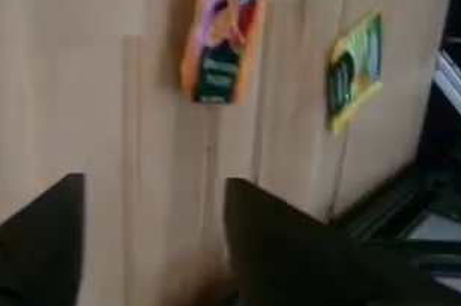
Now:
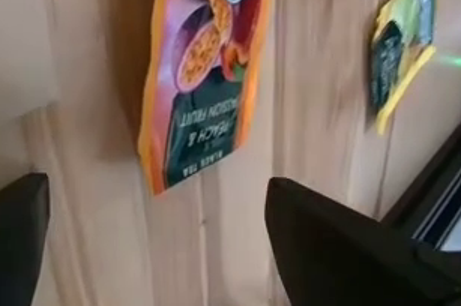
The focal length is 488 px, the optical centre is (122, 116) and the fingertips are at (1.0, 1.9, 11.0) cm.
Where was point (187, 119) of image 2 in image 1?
[208, 63]
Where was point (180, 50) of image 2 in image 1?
[208, 20]
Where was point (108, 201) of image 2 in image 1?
[155, 112]
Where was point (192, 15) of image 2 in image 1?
[217, 2]
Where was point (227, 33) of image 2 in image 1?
[234, 21]
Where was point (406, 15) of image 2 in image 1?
[357, 50]
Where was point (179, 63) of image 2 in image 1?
[207, 28]
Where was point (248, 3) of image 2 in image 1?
[248, 7]
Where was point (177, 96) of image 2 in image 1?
[205, 48]
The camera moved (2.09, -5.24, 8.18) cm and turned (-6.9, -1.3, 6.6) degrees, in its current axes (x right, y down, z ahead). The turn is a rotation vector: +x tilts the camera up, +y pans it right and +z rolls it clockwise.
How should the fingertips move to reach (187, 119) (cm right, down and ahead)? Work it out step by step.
In image 1: (208, 63)
Lens distortion: small
Corrected for the turn = (208, 63) rotated by (6.9, 1.3, -6.6) degrees = (211, -8)
Shift in y = -8 - 119 = -127 px
Pixels from centre = -8 - 116 = -124 px
Depth = (focal length · move down - pixels from centre · move ahead) / shift = (488 · (-5.24) - (-124) · 8.18) / (-127) = (-2557.12 - (-1014.32)) / (-127) = -1542.8 / (-127) = 12.1 cm
Right of the camera = (x - centre x) · depth / focal length = (187 - 122) · 12.1 / 488 = 1.6 cm
Down from the camera = (y - centre y) · depth / focal length = (119 - 116) · 12.1 / 488 = 0.1 cm
Offset = (right, down, depth) - fingertips = (1.6, 0.1, 12.1) - (1.0, 1.9, 11.0) = (0.6, -1.8, 1.1) cm
Between the fingers? no
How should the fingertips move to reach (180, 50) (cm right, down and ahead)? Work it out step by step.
In image 1: (208, 20)
Lens distortion: small
Corrected for the turn = (208, 20) rotated by (6.9, 1.3, -6.6) degrees = (207, -54)
Shift in y = -54 - 50 = -104 px
Pixels from centre = -54 - 116 = -170 px
Depth = (focal length · move down - pixels from centre · move ahead) / shift = (488 · (-5.24) - (-170) · 8.18) / (-104) = (-2557.12 - (-1390.6)) / (-104) = -1166.52 / (-104) = 11.2 cm
Right of the camera = (x - centre x) · depth / focal length = (180 - 122) · 11.2 / 488 = 1.3 cm
Down from the camera = (y - centre y) · depth / focal length = (50 - 116) · 11.2 / 488 = -1.5 cm
Offset = (right, down, depth) - fingertips = (1.3, -1.5, 11.2) - (1.0, 1.9, 11.0) = (0.3, -3.4, 0.2) cm
Between the fingers? no
